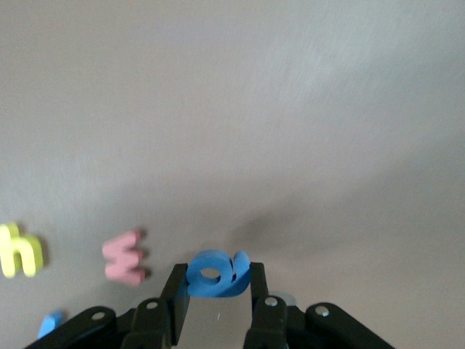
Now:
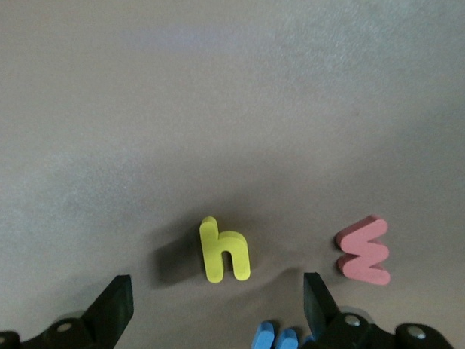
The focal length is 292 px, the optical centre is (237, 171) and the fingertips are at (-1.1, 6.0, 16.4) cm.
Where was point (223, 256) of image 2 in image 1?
[14, 255]
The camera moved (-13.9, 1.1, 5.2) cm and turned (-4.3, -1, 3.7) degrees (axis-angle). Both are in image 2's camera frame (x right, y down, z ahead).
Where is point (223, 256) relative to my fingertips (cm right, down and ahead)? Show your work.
Same point in image 1: (14, 255)
Lens distortion: small
With the camera's turn undone = (14, 255) rotated by (4.3, 1, -3.7) degrees = (31, 244)
Disparity in x = 31 − 223 = -192 px
Pixels from centre = 31 − 237 = -206 px
Depth = (focal length × move right − pixels from centre × move ahead) ÷ disparity = (292 × (-13.9) − (-206) × 5.2) ÷ (-192) = (-4058.8 − (-1071.2)) ÷ (-192) = -2987.6 ÷ (-192) = 15.6 cm
Right of the camera = (x − centre x) × depth ÷ focal length = (223 − 237) × 15.6 ÷ 292 = -0.7 cm
Down from the camera = (y − centre y) × depth ÷ focal length = (256 − 171) × 15.6 ÷ 292 = 4.5 cm
From the fingertips = (right, down, depth) − fingertips = (-0.7, 4.5, 15.6) − (-1.1, 6.0, 16.4) = (0.4, -1.5, -0.8) cm
Would closing now pinch that exact spot? maybe
